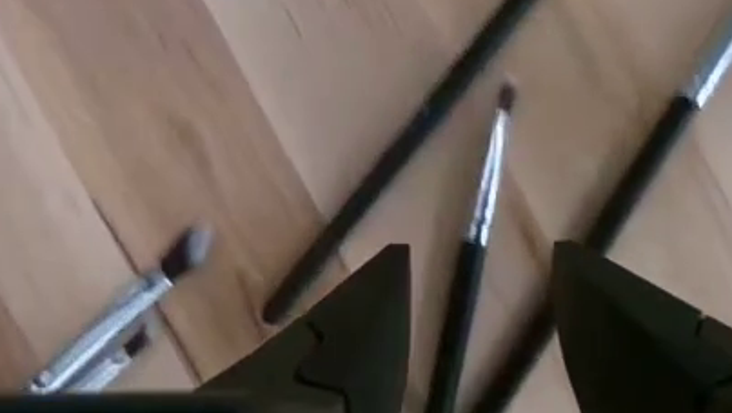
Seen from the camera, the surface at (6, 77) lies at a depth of 5.6 inches.
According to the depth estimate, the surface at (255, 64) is 5.5 inches from the camera.
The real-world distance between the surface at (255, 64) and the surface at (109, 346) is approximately 2.8 inches.
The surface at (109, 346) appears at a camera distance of 5.6 inches.
